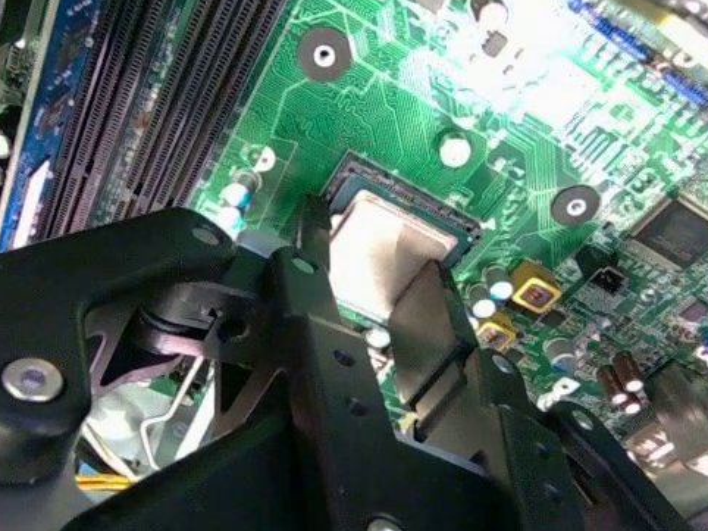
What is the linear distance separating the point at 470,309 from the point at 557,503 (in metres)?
0.083

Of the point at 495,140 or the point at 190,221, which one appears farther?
the point at 495,140

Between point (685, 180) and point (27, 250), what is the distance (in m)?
0.148

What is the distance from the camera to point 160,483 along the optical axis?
6.3 cm

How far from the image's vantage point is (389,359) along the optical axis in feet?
0.593

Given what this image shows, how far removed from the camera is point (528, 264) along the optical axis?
0.163 m

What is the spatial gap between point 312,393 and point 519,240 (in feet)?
0.325

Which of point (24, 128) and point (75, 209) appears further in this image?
point (75, 209)

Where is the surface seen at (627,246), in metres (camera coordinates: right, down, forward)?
(0.074, -0.005, 0.162)

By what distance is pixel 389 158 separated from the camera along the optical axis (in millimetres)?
146

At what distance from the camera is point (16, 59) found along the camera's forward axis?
0.128 m

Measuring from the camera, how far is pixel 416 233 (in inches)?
5.97

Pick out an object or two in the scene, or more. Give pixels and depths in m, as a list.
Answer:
- cpu (394, 234): 0.152 m

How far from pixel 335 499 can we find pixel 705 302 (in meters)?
0.152

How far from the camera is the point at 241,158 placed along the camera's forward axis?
0.475 ft

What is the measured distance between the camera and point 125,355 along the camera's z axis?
0.326 ft

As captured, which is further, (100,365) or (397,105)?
(397,105)

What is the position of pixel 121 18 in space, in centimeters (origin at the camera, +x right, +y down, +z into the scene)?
(-4.8, -5.1, 12.0)
